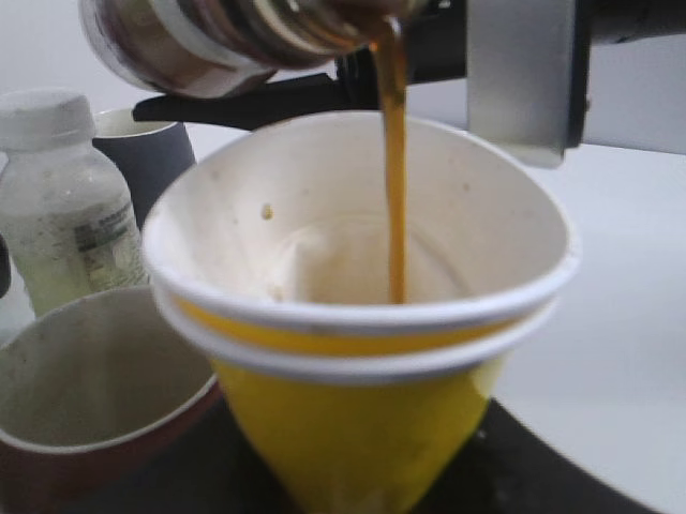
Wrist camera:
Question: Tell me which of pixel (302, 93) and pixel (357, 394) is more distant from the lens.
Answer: pixel (302, 93)

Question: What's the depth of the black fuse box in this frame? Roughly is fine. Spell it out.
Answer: black fuse box not found

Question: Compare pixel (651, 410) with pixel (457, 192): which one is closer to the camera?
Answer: pixel (457, 192)

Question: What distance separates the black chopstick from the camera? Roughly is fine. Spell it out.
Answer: no black chopstick visible

